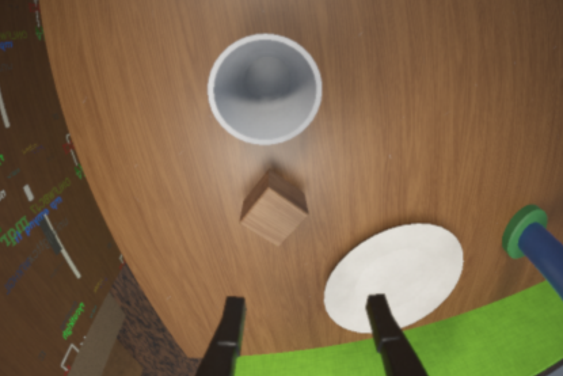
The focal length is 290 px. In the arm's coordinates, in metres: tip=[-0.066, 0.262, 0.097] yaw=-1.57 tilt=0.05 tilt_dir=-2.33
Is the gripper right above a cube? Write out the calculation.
Cube: pixel (274, 208)
Going straight down, the gripper lands at: (289, 171)
Error right in the picture ≈ -0.016 m
Error up in the picture ≈ -0.016 m
Picture right, in the arm's axes = (cos(yaw), sin(yaw)) = (cos(-1.57), sin(-1.57)) = (0.001, -1.000)
Picture up, in the arm's axes = (-sin(yaw), cos(yaw)) = (1.000, 0.001)
Move = error right × picture right + error up × picture up = -0.016 × (0.001, -1.000) + (-0.016) × (1.000, 0.001) = (-0.016, 0.016) m
Goal = tip + move = (-0.066, 0.262) + (-0.016, 0.016) = (-0.082, 0.278) m
Distance to move = √((-0.016)² + 0.016²) = 0.023 m
Lined up (within 0.02 m)? 0.023 ≥ 0.02, so no
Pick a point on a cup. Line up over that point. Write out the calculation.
Cup: pixel (265, 88)
Going straight down, the gripper lands at: (289, 171)
Error right in the picture ≈ -0.022 m
Error up in the picture ≈ 0.084 m
Picture right, in the arm's axes = (cos(yaw), sin(yaw)) = (cos(-1.57), sin(-1.57)) = (0.001, -1.000)
Picture up, in the arm's axes = (-sin(yaw), cos(yaw)) = (1.000, 0.001)
Move = error right × picture right + error up × picture up = -0.022 × (0.001, -1.000) + 0.084 × (1.000, 0.001) = (0.084, 0.022) m
Goal = tip + move = (-0.066, 0.262) + (0.084, 0.022) = (0.018, 0.284) m
Distance to move = √(0.084² + 0.022²) = 0.087 m
Lined up already (within 0.02 m)? 0.087 ≥ 0.02, so no
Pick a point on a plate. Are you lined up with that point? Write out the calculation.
Plate: pixel (396, 272)
Going straight down, the gripper lands at: (289, 171)
Error right in the picture ≈ 0.144 m
Error up in the picture ≈ -0.144 m
Picture right, in the arm's axes = (cos(yaw), sin(yaw)) = (cos(-1.57), sin(-1.57)) = (0.001, -1.000)
Picture up, in the arm's axes = (-sin(yaw), cos(yaw)) = (1.000, 0.001)
Move = error right × picture right + error up × picture up = 0.144 × (0.001, -1.000) + (-0.144) × (1.000, 0.001) = (-0.144, -0.144) m
Goal = tip + move = (-0.066, 0.262) + (-0.144, -0.144) = (-0.210, 0.118) m
Distance to move = √((-0.144)² + (-0.144)²) = 0.204 m
Lined up (within 0.02 m)? 0.204 ≥ 0.02, so no
